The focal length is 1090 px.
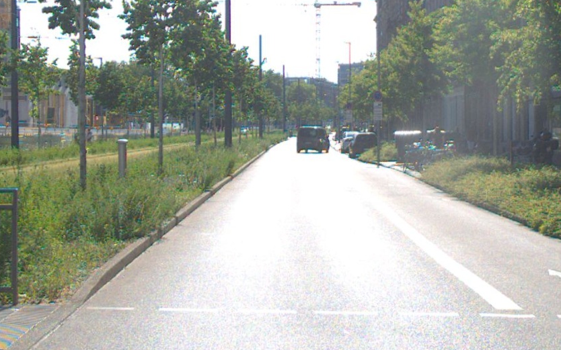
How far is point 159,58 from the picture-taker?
87.0ft

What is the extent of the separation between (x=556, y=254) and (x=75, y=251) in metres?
6.58

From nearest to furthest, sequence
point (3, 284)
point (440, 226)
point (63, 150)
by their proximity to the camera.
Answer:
1. point (3, 284)
2. point (440, 226)
3. point (63, 150)

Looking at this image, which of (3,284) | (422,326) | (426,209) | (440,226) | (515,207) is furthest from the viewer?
(426,209)

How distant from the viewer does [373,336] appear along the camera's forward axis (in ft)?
27.3

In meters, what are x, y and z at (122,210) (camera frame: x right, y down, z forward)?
(-2.09, 0.44, 14.54)

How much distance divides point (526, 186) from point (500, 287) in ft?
41.9

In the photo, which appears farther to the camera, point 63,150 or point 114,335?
point 63,150

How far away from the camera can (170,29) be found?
26.6 meters

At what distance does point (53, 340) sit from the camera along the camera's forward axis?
8052 millimetres

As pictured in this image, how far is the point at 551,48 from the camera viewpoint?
84.3ft

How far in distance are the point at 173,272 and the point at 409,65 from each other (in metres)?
44.7

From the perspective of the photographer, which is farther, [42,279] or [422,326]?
[42,279]

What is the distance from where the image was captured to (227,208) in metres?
21.3

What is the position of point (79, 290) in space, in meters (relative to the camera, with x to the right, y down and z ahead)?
(-1.87, 1.03, 10.26)

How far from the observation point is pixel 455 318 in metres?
9.25

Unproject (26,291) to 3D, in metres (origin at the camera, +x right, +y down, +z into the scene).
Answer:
(-2.33, 1.02, 10.11)

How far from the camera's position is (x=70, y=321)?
29.1 feet

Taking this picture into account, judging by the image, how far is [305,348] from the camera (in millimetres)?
7765

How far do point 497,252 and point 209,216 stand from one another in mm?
6414

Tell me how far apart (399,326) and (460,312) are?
911 mm

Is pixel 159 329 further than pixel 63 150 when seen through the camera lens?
No

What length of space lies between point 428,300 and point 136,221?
5776 mm
